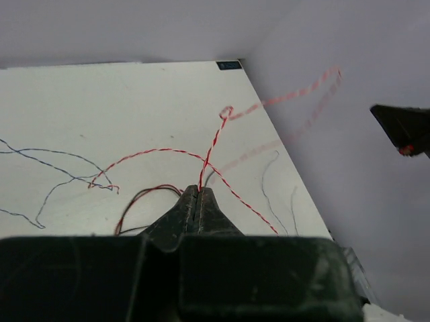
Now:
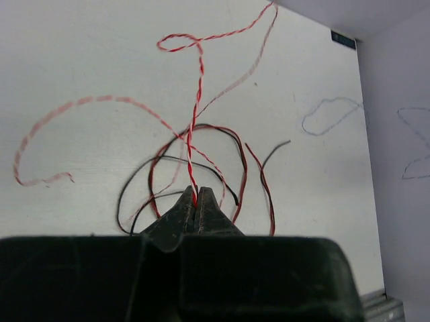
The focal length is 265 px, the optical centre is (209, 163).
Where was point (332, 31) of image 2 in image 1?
[218, 62]
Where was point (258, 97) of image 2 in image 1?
[179, 146]
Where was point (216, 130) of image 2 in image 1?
[156, 190]
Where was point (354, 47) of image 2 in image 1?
[239, 66]
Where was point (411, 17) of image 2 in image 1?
[270, 33]
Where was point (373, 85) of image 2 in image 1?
[267, 90]
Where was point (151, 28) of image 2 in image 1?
[70, 134]
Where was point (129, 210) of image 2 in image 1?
hidden
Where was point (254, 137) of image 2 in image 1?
[188, 179]
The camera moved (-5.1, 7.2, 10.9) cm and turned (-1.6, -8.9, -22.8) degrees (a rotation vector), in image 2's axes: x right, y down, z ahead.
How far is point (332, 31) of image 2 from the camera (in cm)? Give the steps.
Same point in image 1: (218, 62)
Lens distortion: small
Without the rotation = (218, 62) rotated by (1.6, 8.9, 22.8) degrees = (301, 71)
Parallax in y = 71 − 31 = 40 px
Pixels from centre = 71 − 163 = -92 px
Depth = (focal length × move down − pixels from centre × move ahead) ÷ parallax = (265 × 7.2 − (-92) × 10.9) ÷ 40 = (1908 − (-1002.8)) ÷ 40 = 2910.8 ÷ 40 = 72.8 cm
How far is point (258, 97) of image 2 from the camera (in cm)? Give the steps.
Same point in image 1: (179, 146)
Lens distortion: small
Without the rotation = (179, 146) rotated by (1.6, 8.9, 22.8) degrees = (230, 137)
Parallax in y = 137 − 97 = 40 px
Pixels from centre = 137 − 163 = -26 px
Depth = (focal length × move down − pixels from centre × move ahead) ÷ parallax = (265 × 7.2 − (-26) × 10.9) ÷ 40 = (1908 − (-283.4)) ÷ 40 = 2191.4 ÷ 40 = 54.8 cm
